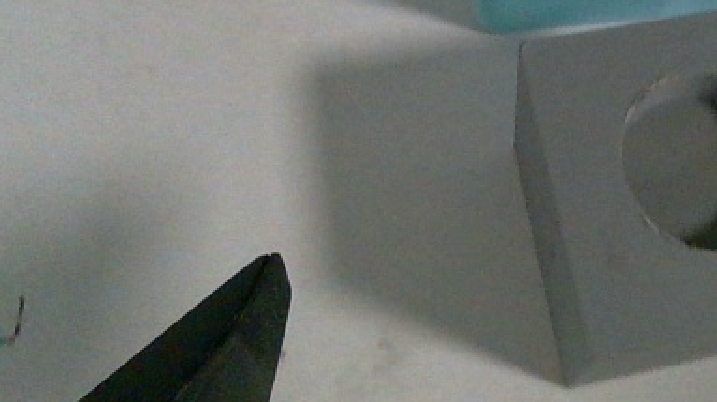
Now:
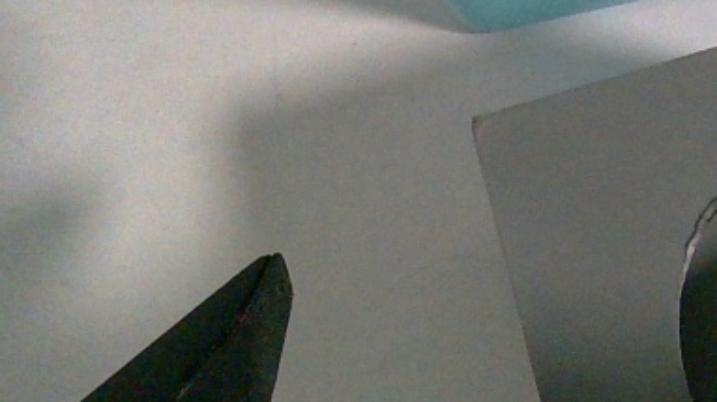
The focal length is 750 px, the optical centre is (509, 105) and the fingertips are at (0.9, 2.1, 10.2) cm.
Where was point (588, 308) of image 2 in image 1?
[577, 133]
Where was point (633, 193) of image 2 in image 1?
[602, 83]
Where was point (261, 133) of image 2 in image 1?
[333, 81]
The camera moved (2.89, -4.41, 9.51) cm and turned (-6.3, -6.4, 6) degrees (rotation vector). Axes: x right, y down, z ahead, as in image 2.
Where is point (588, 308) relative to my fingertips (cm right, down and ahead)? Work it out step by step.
In image 1: (577, 133)
Lens distortion: small
Without the rotation = (577, 133) rotated by (6.3, 6.4, -6) degrees = (661, 38)
Disparity in y = 38 − 308 = -270 px
Pixels from centre = 38 − 105 = -67 px
Depth = (focal length × move down − pixels from centre × move ahead) / disparity = (750 × (-4.41) − (-67) × 9.51) / (-270) = (-3307.5 − (-637.17)) / (-270) = -2670.33 / (-270) = 9.9 cm
Right of the camera = (x − centre x) × depth / focal length = (588 − 509) × 9.9 / 750 = 1.0 cm
Down from the camera = (y − centre y) × depth / focal length = (308 − 105) × 9.9 / 750 = 2.7 cm
From the fingertips = (right, down, depth) − fingertips = (1.0, 2.7, 9.9) − (0.9, 2.1, 10.2) = (0.1, 0.6, -0.3) cm
Is that point where the fingertips would close? yes
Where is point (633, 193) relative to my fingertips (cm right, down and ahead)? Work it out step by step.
In image 1: (602, 83)
Lens distortion: small
Without the rotation = (602, 83) rotated by (6.3, 6.4, -6) degrees = (683, -16)
Disparity in y = -16 − 193 = -209 px
Pixels from centre = -16 − 105 = -121 px
Depth = (focal length × move down − pixels from centre × move ahead) / disparity = (750 × (-4.41) − (-121) × 9.51) / (-209) = (-3307.5 − (-1150.71)) / (-209) = -2156.79 / (-209) = 10.3 cm
Right of the camera = (x − centre x) × depth / focal length = (633 − 509) × 10.3 / 750 = 1.7 cm
Down from the camera = (y − centre y) × depth / focal length = (193 − 105) × 10.3 / 750 = 1.2 cm
From the fingertips = (right, down, depth) − fingertips = (1.7, 1.2, 10.3) − (0.9, 2.1, 10.2) = (0.8, -0.9, 0.1) cm
Is that point where the fingertips would close? maybe
